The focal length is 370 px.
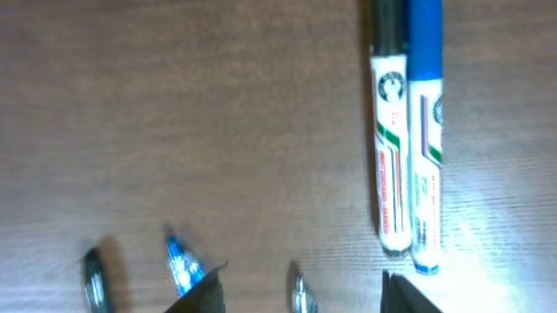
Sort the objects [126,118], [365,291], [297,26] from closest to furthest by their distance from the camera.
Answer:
1. [297,26]
2. [126,118]
3. [365,291]

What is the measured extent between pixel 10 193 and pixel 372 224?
0.19 meters

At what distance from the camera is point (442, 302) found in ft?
0.69

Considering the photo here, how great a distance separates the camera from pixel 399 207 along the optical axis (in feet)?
0.57

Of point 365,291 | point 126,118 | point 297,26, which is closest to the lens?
point 297,26

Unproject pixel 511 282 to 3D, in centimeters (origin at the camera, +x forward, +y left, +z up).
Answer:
(20.3, -13.5, -7.3)

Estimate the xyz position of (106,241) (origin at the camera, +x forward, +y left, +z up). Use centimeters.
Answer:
(20.9, 9.3, -4.7)

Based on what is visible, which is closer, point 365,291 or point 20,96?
point 20,96

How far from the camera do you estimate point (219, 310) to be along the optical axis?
0.09 meters

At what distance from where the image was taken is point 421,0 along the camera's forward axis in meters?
0.14

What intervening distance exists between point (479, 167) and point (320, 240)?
91mm

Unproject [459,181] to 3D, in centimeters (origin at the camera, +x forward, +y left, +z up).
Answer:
(18.4, -9.3, -1.3)

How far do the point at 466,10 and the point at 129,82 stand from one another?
15.6 cm

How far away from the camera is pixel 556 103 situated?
16.7cm

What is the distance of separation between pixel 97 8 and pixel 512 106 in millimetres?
195

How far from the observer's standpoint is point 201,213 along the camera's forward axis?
0.655ft

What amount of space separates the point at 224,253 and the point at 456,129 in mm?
138

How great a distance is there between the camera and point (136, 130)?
0.19m

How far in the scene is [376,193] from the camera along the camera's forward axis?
0.19 m

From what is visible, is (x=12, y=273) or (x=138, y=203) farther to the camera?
(x=12, y=273)

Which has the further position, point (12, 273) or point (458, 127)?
point (12, 273)

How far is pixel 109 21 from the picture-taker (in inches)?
6.65

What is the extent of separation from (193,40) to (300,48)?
48 mm
